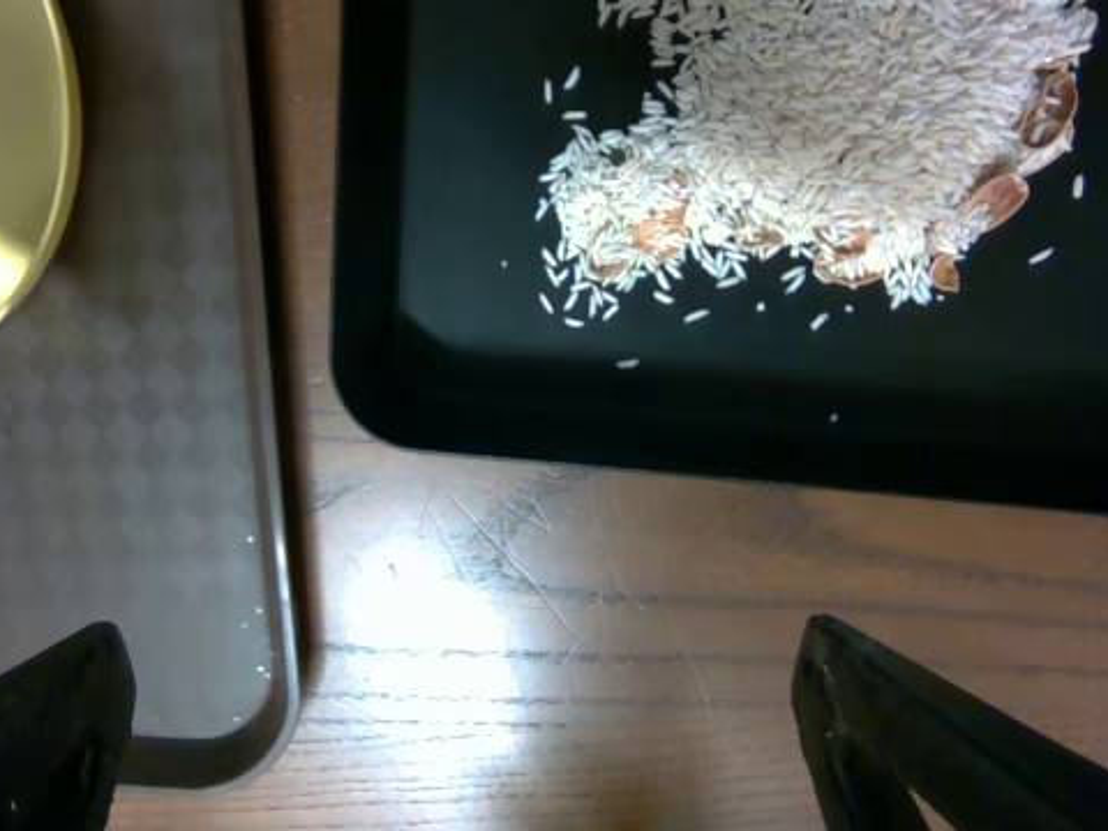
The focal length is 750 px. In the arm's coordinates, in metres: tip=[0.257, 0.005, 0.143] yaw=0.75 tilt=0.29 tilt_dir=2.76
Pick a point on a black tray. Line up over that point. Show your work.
Black tray: pixel (1000, 395)
Spot straight below the gripper: (504, 465)
Offset right in the picture ≈ 0.146 m
Offset up in the picture ≈ 0.020 m
Picture right, in the arm's axes = (cos(yaw), sin(yaw)) = (cos(0.75), sin(0.75)) = (0.732, 0.682)
Picture up, in the arm's axes = (-sin(yaw), cos(yaw)) = (-0.682, 0.732)
Move = offset right · picture right + offset up · picture up = 0.146 · (0.732, 0.682) + 0.020 · (-0.682, 0.732) = (0.093, 0.114) m
Goal = tip + move = (0.257, 0.005) + (0.093, 0.114) = (0.350, 0.119) m
Length of the move = √(0.093² + 0.114²) = 0.147 m
Already lined up (within 0.02 m)? 0.147 ≥ 0.02, so no
